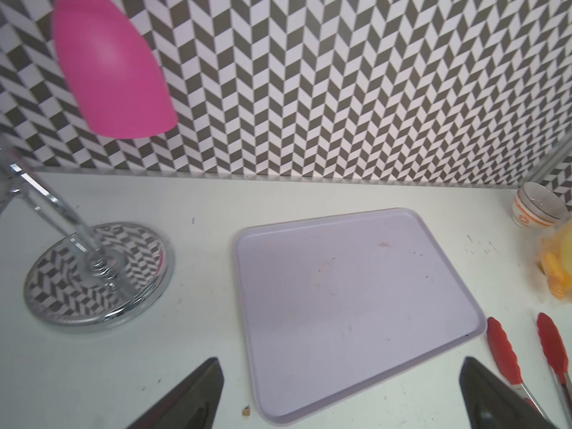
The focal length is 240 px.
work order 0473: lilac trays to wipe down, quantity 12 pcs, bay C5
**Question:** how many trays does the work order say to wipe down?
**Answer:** it says to wipe down 12 pcs.

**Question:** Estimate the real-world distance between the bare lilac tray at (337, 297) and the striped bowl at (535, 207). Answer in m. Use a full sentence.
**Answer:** Taking depth into account, the bare lilac tray at (337, 297) and the striped bowl at (535, 207) are 0.539m apart.

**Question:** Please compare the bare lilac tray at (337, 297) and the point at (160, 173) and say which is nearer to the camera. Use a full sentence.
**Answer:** Comparing how far the bare lilac tray at (337, 297) and the point at (160, 173) are from the camera, the nearer is the bare lilac tray at (337, 297).

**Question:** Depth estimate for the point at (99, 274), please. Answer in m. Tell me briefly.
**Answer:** The depth of the point at (99, 274) is 0.344m.

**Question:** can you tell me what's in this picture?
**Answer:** an empty pale lilac tray sits on a white table in front of a checkered wall, with a pink-shaded chrome lamp on the left and red-handled utensils and a banded cup on the right.

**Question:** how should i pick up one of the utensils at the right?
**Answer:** grip it by the red handle

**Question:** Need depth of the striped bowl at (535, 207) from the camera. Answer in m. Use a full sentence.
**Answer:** Measured from the camera, the striped bowl at (535, 207) is 0.487m away.

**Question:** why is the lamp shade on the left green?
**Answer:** it isn't, it's pink

